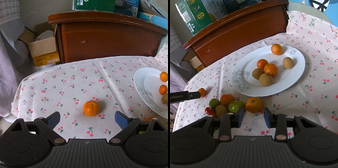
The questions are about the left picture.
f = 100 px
direct distance the surface at (123, 12)–the cherry-print cloth at pixel (67, 82) (cm): 50
direct distance the surface at (77, 95)–the lone mandarin at pixel (91, 108) (cm): 6
direct distance the surface at (157, 27)–the surface at (33, 46) (cm): 53
direct distance the surface at (160, 33)–the surface at (55, 78) (cm): 48
lens-to-surface at (101, 51) distance (cm): 32
the lone mandarin at pixel (91, 108) range from camera (cm): 18
